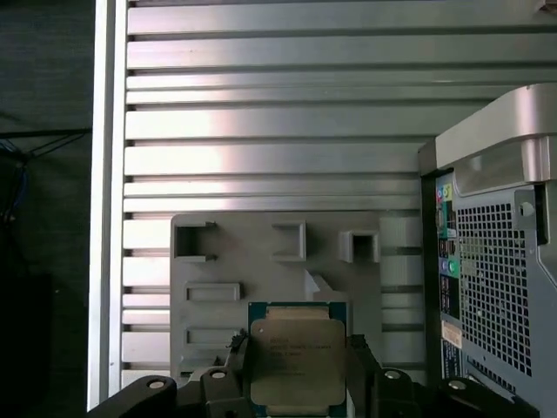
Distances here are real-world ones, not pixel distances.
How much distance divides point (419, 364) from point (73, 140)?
1.336 m

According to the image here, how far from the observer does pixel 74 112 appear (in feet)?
4.168

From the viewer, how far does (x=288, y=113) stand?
37.3 centimetres

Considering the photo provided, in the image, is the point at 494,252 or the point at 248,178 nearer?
the point at 494,252

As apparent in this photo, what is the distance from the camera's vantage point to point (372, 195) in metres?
0.366

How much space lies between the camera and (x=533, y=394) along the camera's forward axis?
0.691 ft

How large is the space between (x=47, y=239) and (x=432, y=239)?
132.7 cm

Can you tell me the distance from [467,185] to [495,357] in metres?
0.133

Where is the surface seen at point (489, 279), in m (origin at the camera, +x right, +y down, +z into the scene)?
(0.159, 0.050, 0.255)

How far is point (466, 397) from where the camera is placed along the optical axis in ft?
0.328

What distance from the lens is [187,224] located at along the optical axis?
328mm

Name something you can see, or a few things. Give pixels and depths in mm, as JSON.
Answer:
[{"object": "cpu", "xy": [297, 355], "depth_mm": 152}]

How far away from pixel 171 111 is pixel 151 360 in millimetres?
268

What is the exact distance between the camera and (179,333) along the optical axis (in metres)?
0.355

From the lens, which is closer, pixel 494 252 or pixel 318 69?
pixel 494 252

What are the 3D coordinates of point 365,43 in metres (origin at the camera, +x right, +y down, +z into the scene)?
(0.096, -0.185, 0.375)

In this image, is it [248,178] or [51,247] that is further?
[51,247]

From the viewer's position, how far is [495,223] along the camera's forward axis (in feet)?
0.808
